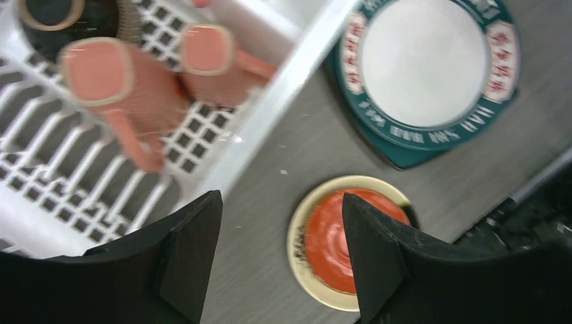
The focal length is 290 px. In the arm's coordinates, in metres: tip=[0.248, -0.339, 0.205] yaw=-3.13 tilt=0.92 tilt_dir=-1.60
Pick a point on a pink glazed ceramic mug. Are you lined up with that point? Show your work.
Pink glazed ceramic mug: pixel (122, 84)
Spot straight below the gripper: (273, 186)
Error right in the picture ≈ -0.113 m
Error up in the picture ≈ 0.078 m
Picture right, in the arm's axes = (cos(yaw), sin(yaw)) = (cos(-3.13), sin(-3.13)) = (-1.000, -0.012)
Picture up, in the arm's axes = (-sin(yaw), cos(yaw)) = (0.012, -1.000)
Move = error right × picture right + error up × picture up = -0.113 × (-1.000, -0.012) + 0.078 × (0.012, -1.000) = (0.114, -0.077) m
Goal = tip + move = (0.248, -0.339) + (0.114, -0.077) = (0.362, -0.416) m
Length of the move = √(0.114² + (-0.077)²) = 0.138 m
Lined up (within 0.02 m)? 0.138 ≥ 0.02, so no
